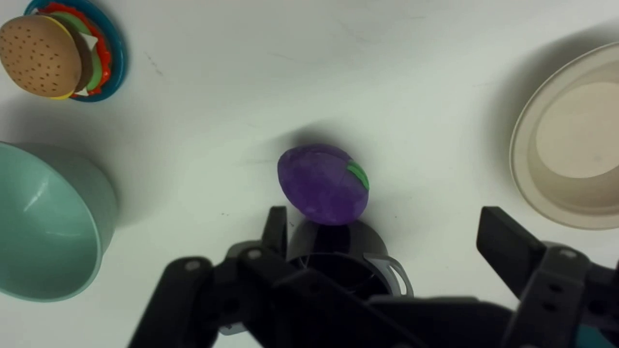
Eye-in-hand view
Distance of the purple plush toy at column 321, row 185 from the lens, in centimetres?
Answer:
It's roughly 30.7 cm from the lens.
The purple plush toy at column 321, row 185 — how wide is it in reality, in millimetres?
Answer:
Roughly 87 mm.
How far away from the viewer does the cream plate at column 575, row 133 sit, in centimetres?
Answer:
Its depth is about 31.9 cm.
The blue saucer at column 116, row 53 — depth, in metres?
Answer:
Somewhere near 0.328 m.
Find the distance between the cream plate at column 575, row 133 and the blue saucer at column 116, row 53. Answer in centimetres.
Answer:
Estimated: 42.4 cm.
